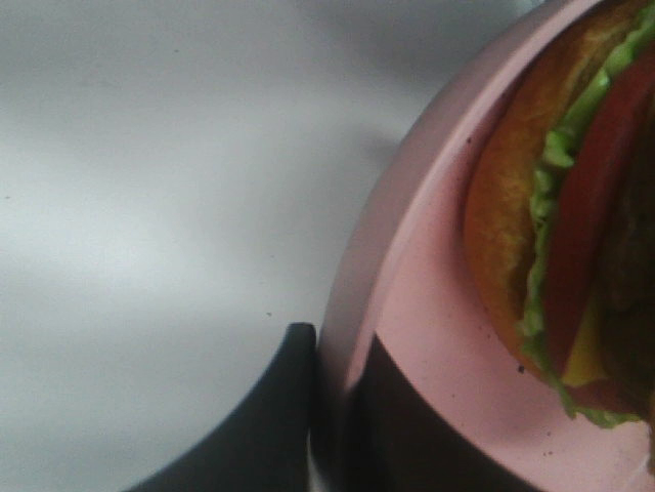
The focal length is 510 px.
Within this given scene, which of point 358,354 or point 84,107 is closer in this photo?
point 358,354

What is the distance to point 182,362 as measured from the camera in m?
0.224

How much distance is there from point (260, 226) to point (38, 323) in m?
0.095

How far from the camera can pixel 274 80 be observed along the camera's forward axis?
22.8cm

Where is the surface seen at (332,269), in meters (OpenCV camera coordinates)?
(0.002, 0.021, 0.260)

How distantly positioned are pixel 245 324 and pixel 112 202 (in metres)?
0.081

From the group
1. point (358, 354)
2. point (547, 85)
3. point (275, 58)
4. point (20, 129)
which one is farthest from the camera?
point (275, 58)

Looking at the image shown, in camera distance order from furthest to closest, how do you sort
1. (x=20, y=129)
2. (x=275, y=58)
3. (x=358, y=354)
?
(x=275, y=58), (x=20, y=129), (x=358, y=354)

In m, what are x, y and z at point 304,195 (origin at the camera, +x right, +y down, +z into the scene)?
(-0.011, -0.016, 0.246)

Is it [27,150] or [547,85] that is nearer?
[547,85]

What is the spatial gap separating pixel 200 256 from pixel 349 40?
0.125 meters

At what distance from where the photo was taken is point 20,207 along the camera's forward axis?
18.0 cm

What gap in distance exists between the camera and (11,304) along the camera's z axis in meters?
0.184

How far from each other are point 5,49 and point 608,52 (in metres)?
0.178

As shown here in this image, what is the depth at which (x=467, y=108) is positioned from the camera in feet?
0.281

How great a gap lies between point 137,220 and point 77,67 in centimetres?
5.9

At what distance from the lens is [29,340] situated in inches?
7.45

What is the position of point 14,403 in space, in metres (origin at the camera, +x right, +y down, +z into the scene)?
(-0.115, 0.064, 0.190)

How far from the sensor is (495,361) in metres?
0.148

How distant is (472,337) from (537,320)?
0.030m

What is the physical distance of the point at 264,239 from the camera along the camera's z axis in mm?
237

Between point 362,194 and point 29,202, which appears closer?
point 29,202

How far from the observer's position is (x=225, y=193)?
0.223 metres
